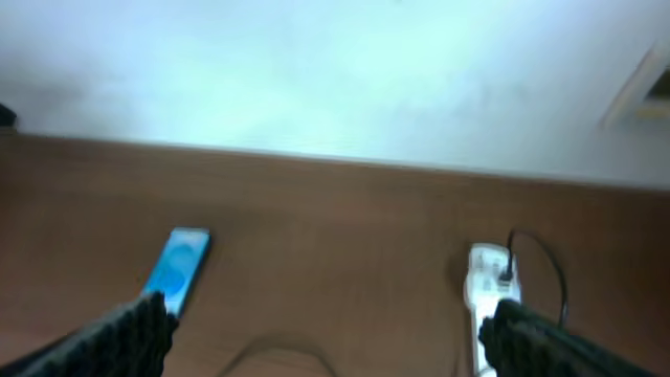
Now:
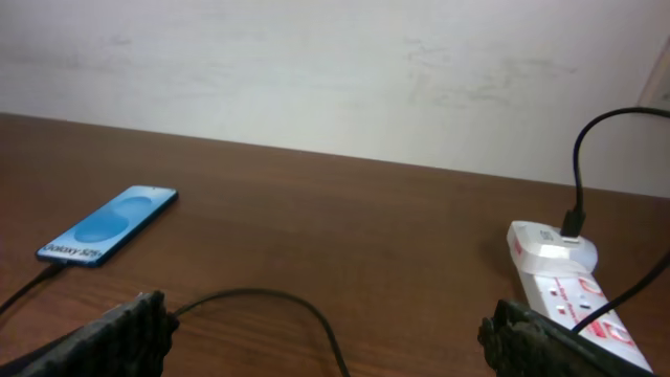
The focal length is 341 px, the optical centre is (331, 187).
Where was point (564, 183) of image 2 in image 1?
[534, 176]
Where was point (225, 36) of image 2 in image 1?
[215, 72]
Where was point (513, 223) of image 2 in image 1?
[473, 248]
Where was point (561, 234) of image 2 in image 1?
[499, 279]
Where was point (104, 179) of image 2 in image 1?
[149, 220]
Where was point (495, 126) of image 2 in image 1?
[473, 137]
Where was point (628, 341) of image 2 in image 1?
hidden
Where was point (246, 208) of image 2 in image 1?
[267, 244]
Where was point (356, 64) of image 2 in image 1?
[343, 93]
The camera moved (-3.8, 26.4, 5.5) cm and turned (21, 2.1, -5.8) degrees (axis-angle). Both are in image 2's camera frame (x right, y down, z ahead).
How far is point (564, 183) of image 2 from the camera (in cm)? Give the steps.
Match in image 1: (534, 176)
Lens distortion: small
Corrected for the turn = (534, 176) rotated by (-21, -2.1, 5.8) degrees = (524, 326)
Shift in y = 326 - 183 = 143 px
Pixels from centre = 326 - 187 = 139 px
Depth = (focal length * move down - pixels from centre * move ahead) / shift = (341 * 26.4 - 139 * 5.5) / 143 = (9002.4 - 764.5) / 143 = 8237.9 / 143 = 57.6 cm
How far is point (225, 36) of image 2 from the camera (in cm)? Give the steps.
Match in image 1: (215, 72)
Lens distortion: small
Corrected for the turn = (215, 72) rotated by (-21, -2.1, 5.8) degrees = (213, 189)
Shift in y = 189 - 36 = 153 px
Pixels from centre = 189 - 187 = 2 px
Depth = (focal length * move down - pixels from centre * move ahead) / shift = (341 * 26.4 - 2 * 5.5) / 153 = (9002.4 - 11) / 153 = 8991.4 / 153 = 58.8 cm
